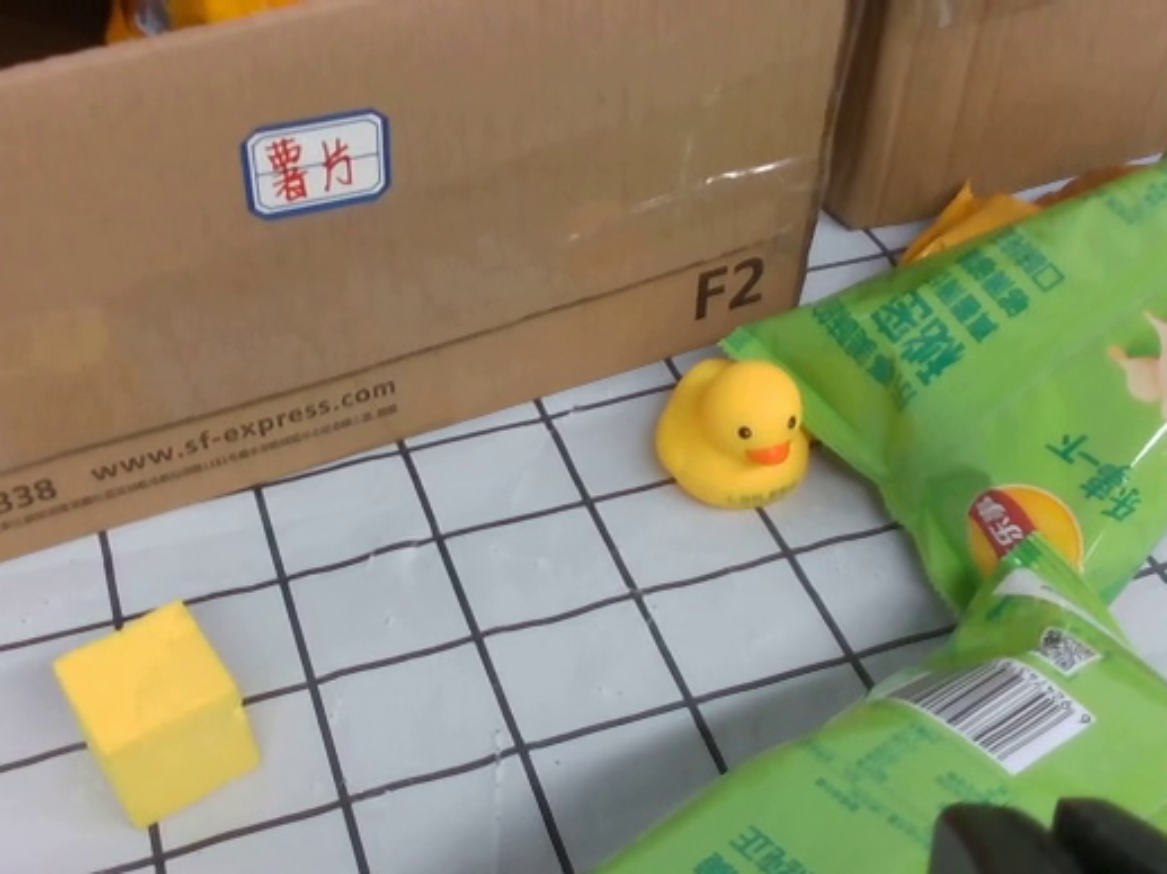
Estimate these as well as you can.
Operator: open gripper how much for the yellow cube (meters)?
Robot: 0.036 meters
